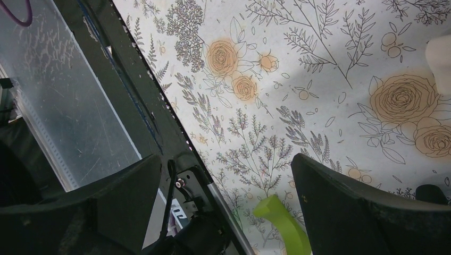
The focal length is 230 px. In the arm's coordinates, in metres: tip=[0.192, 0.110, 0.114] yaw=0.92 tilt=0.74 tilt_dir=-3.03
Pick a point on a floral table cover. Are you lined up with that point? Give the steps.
Floral table cover: at (292, 77)
Spot straight below the gripper: (284, 114)
Error right in the picture ≈ 0.005 m
Error up in the picture ≈ 0.039 m
Picture right, in the arm's axes = (cos(yaw), sin(yaw)) = (cos(0.92), sin(0.92)) = (0.606, 0.796)
Picture up, in the arm's axes = (-sin(yaw), cos(yaw)) = (-0.796, 0.606)
Move = error right * picture right + error up * picture up = 0.005 * (0.606, 0.796) + 0.039 * (-0.796, 0.606) = (-0.028, 0.028) m
Goal = tip + move = (0.192, 0.110) + (-0.028, 0.028) = (0.164, 0.138) m
Length of the move = sqrt((-0.028)^2 + 0.028^2) = 0.040 m
Lined up (within 0.02 m)? 0.040 >= 0.02, so no
